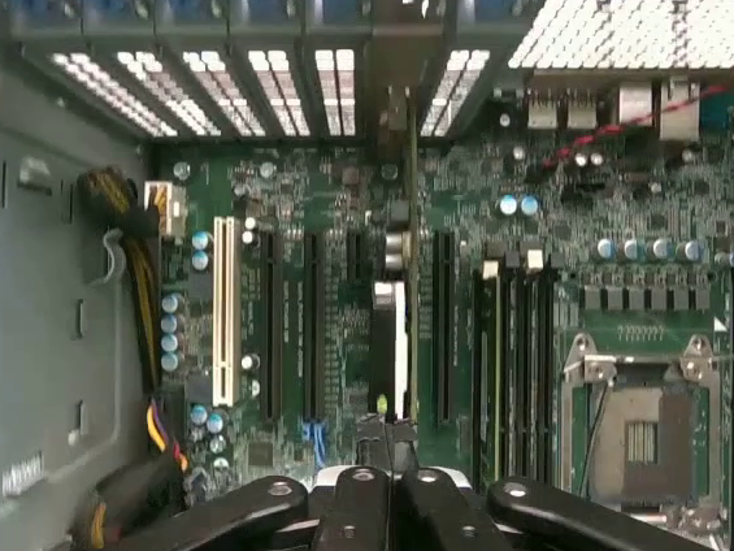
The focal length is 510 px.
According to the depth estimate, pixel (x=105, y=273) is 0.20 metres from the camera.
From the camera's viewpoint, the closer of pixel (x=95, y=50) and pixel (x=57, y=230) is pixel (x=95, y=50).
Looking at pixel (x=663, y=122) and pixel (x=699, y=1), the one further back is pixel (x=663, y=122).
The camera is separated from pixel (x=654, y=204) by 0.25 metres.
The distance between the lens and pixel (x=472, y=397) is 0.24 metres.
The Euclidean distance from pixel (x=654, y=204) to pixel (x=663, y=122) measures 0.04 metres.
